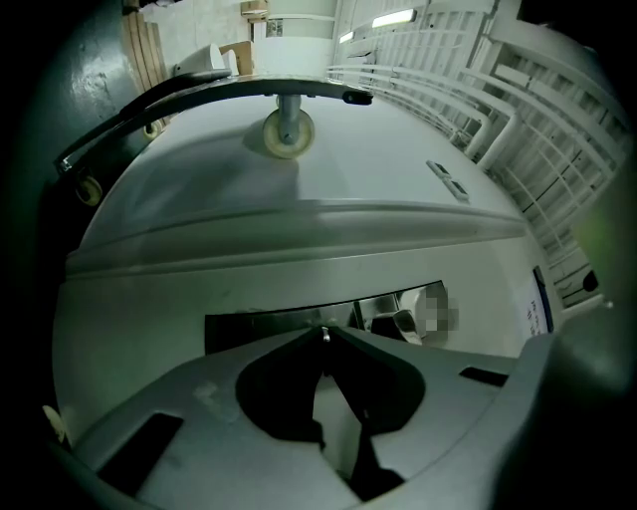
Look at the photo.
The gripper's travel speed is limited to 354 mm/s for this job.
Let me know the depth of point (x=203, y=341).
Answer: 13.5cm
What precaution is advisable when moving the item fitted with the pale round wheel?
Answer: Move it slowly, as it may roll.
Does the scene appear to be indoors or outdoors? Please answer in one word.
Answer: Indoors
For my depth test, please say which of point (x=264, y=264) and the spot at (x=270, y=324) is the farther object.
Answer: Point (x=264, y=264)
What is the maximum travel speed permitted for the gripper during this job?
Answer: The maximum permitted travel speed is 354 mm/s.
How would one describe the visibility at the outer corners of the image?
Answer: The outer corners are largely dark, as is typical of a wide-angle lens with heavy vignetting.
